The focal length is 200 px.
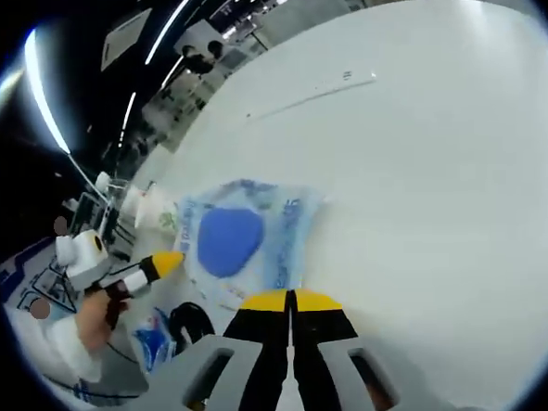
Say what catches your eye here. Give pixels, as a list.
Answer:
- small blue packet [155,346]

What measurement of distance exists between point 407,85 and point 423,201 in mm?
140

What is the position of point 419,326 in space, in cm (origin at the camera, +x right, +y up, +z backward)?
(7.9, -6.8, -7.0)

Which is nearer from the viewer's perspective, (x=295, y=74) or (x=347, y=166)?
(x=347, y=166)

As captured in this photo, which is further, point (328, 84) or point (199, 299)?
point (328, 84)

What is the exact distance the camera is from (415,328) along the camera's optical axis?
0.07 m

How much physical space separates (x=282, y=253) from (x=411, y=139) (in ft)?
0.45

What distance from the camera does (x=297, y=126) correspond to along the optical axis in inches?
8.98

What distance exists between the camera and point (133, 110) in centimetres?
359.0

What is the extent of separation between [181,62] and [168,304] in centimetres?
506.0

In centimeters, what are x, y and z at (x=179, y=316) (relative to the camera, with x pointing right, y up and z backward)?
(-12.2, -14.1, -19.8)

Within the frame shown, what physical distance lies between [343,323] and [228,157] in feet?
0.98

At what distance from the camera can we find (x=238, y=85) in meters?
0.58

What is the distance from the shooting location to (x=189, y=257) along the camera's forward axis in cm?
23.7

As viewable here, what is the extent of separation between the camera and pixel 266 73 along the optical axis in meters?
0.45

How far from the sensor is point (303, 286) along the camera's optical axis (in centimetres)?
13.3

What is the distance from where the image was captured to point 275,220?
16.2cm

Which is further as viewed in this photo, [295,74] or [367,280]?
[295,74]
